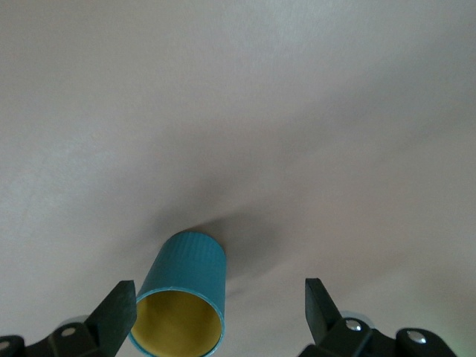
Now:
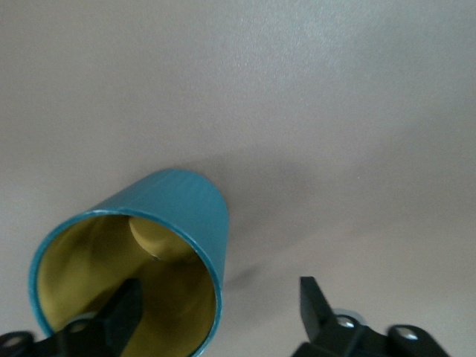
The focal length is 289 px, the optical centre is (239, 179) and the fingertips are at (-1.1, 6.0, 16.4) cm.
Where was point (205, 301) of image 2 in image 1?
[215, 318]
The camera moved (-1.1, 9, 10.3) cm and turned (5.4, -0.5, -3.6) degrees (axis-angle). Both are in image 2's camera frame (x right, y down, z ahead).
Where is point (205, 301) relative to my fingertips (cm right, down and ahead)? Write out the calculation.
Same point in image 1: (215, 318)
Lens distortion: small
Without the rotation = (215, 318) rotated by (-5.4, 0.5, 3.6) degrees = (206, 351)
Disparity in y = 351 - 301 = 50 px
Pixels from centre = 351 - 179 = 172 px
Depth = (focal length * move down - pixels from centre * move ahead) / disparity = (289 * 9 - 172 * 10.3) / 50 = (2601 - 1771.6) / 50 = 829.4 / 50 = 16.6 cm
Right of the camera = (x - centre x) * depth / focal length = (205 - 239) * 16.6 / 289 = -2.0 cm
Down from the camera = (y - centre y) * depth / focal length = (301 - 179) * 16.6 / 289 = 7.0 cm
From the fingertips = (right, down, depth) - fingertips = (-2.0, 7.0, 16.6) - (-1.1, 6.0, 16.4) = (-0.9, 1.0, 0.2) cm
If I closed now, would that point be between the fingertips? maybe
